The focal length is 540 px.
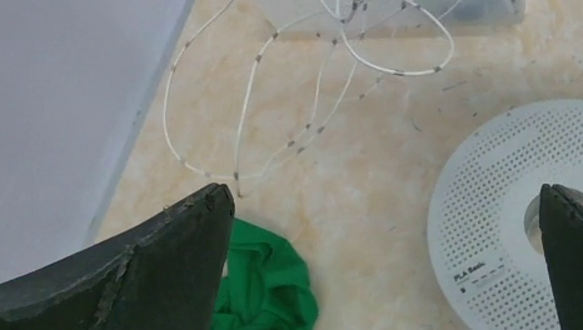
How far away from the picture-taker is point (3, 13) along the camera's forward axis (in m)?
0.572

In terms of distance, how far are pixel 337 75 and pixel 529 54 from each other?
20.3cm

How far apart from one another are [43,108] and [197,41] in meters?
0.189

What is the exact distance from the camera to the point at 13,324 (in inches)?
2.80

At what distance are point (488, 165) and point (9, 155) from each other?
477mm

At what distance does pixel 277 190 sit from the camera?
56.4 centimetres

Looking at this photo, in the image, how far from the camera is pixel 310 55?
24.00 inches

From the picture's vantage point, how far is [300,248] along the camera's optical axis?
52.8 cm

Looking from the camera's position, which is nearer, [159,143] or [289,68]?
[289,68]

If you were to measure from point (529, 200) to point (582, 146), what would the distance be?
0.057 meters

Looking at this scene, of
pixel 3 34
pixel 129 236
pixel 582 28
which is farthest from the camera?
pixel 3 34

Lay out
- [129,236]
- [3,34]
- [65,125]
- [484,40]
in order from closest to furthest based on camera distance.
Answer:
[129,236], [484,40], [3,34], [65,125]

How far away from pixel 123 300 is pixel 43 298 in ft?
0.055

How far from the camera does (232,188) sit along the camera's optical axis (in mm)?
593

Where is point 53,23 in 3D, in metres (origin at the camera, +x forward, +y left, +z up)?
(0.616, 0.250, 0.153)

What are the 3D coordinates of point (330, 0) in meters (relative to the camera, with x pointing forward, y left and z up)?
(0.621, -0.047, 0.192)

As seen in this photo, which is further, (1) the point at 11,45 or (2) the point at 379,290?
(1) the point at 11,45

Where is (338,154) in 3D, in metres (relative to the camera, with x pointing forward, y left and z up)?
(0.547, -0.049, 0.011)

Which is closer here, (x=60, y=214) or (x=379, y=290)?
(x=379, y=290)

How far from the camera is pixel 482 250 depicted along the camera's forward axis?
1.256 feet

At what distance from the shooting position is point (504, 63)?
1.630 feet

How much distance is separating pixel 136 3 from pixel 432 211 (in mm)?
479

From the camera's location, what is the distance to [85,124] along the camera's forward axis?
2.184ft
